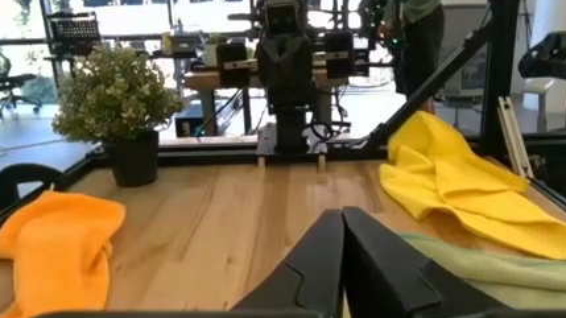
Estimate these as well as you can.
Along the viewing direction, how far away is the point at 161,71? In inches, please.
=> 26.6
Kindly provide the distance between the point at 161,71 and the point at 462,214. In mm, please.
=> 486
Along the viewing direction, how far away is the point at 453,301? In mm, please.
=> 60
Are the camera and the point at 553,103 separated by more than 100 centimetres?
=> Yes
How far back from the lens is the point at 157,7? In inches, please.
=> 160.1
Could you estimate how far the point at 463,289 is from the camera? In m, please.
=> 0.063
